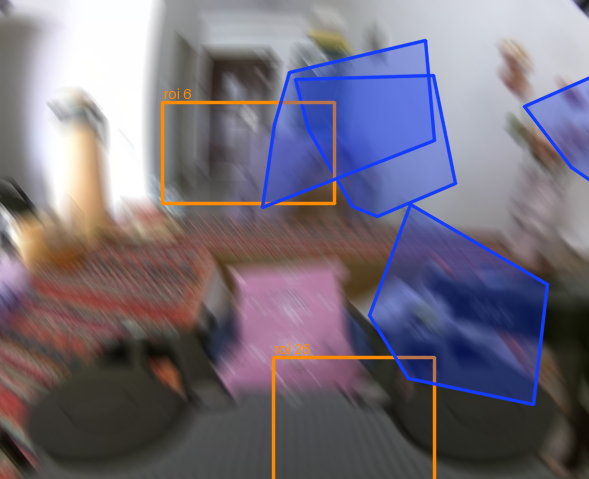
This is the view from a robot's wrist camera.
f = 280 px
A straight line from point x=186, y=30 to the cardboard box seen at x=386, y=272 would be 3.9 m long.
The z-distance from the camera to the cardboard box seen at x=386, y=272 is 0.4 m.
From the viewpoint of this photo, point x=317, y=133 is 2.9 m away.
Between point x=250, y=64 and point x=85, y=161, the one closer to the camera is point x=85, y=161.
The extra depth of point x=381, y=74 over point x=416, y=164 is 0.3 m.
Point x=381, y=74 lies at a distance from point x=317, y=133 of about 1.2 m.
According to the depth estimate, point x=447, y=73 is 1.0 m from the camera.
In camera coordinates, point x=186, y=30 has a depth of 2.6 m.
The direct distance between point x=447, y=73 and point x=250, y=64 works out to 3.8 m.
